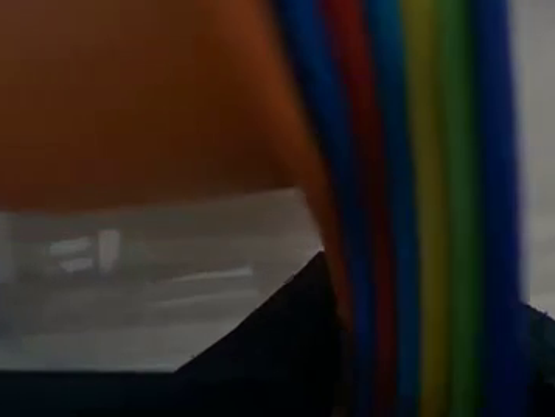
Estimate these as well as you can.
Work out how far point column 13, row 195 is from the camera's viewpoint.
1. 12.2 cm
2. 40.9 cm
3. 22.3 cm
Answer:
1.
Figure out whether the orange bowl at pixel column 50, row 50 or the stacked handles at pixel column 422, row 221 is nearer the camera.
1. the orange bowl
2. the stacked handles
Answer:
2.
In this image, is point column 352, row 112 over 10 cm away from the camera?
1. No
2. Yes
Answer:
1.
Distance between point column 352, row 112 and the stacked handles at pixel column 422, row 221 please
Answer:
2.2 cm
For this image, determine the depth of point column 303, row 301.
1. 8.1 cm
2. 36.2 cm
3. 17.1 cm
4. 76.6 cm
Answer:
1.
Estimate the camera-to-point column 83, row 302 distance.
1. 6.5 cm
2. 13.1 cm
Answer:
2.
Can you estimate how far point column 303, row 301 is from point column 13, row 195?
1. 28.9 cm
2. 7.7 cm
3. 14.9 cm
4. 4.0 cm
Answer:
2.
